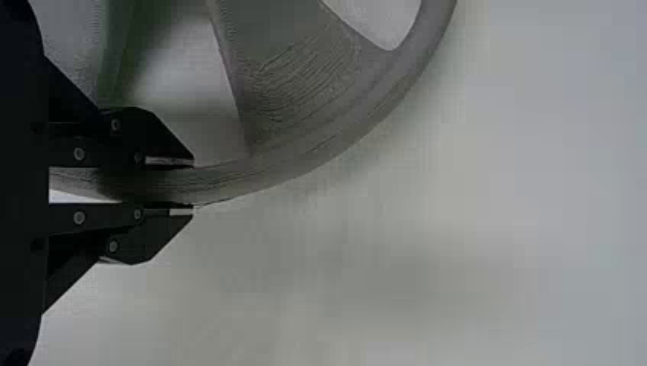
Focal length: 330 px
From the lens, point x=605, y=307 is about 232 millimeters away.
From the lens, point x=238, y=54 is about 182 millimeters away.
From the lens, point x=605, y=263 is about 232 millimeters away.
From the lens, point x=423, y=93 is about 213 millimeters away.
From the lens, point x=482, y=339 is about 217 millimeters away.
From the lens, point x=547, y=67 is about 227 millimeters away.
